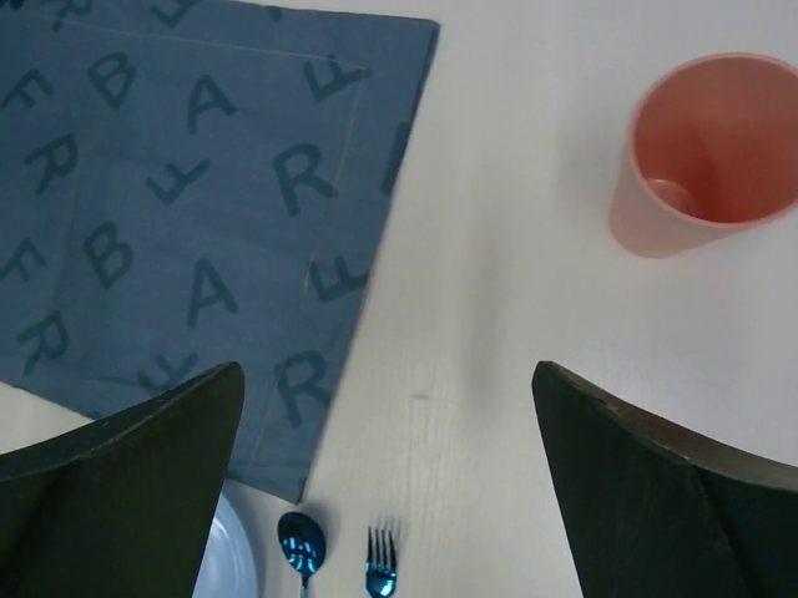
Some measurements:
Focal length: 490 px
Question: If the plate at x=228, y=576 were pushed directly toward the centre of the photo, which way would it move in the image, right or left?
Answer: right

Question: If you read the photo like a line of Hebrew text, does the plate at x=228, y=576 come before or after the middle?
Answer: after

